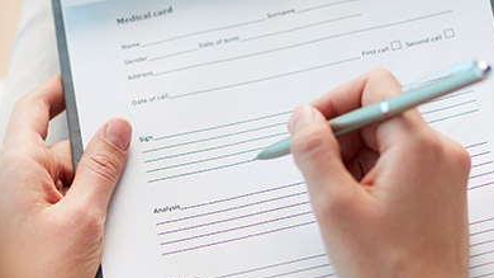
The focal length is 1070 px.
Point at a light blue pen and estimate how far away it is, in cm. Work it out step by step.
Pixel: (395, 104)
Opposite edges: (256, 158), (489, 66)
Span in the image = √((489 - 256)² + (158 - 66)²) = 251 px
Actual span ≈ 12.6 cm
Distance from the camera = focal length × actual span / span in the image = 1070 × 12.6 / 251 = 53.7 cm
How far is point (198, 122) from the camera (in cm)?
63.3
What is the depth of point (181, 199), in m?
0.624
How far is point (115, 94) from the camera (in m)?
0.643
